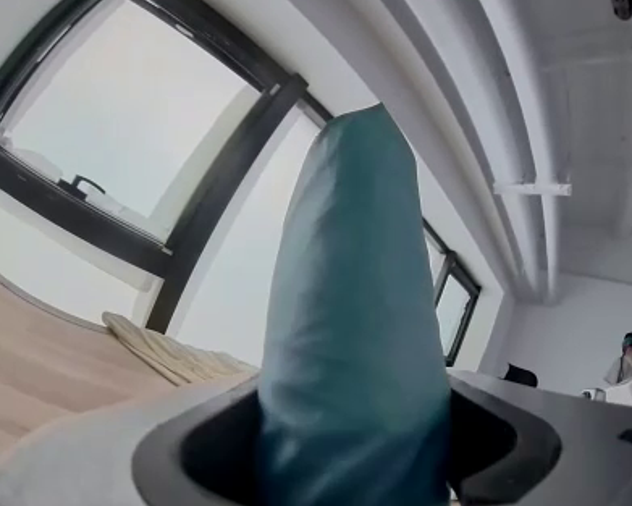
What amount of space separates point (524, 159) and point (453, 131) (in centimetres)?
44.7

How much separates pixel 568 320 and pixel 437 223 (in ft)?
7.919

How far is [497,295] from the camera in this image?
2212 mm

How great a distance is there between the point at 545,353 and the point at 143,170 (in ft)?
12.696

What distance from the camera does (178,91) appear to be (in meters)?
0.783

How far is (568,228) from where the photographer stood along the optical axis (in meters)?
1.720

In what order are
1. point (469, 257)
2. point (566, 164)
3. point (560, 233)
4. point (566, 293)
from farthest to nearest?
point (566, 293)
point (469, 257)
point (560, 233)
point (566, 164)

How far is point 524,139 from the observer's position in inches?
36.83

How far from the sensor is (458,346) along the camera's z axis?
2.255 m

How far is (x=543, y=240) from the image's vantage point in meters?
1.627

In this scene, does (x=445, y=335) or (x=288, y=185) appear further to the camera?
(x=445, y=335)

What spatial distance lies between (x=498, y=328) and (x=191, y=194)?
3.077m

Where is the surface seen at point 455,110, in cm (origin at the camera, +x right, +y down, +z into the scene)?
(64.5, -68.6, 94.9)

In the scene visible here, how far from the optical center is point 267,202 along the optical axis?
3.491ft

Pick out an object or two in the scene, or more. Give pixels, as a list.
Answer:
- umbrella (353, 358)

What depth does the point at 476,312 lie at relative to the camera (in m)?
2.296

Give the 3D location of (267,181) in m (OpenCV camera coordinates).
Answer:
(-0.216, -0.311, 1.052)

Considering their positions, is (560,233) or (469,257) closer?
(560,233)
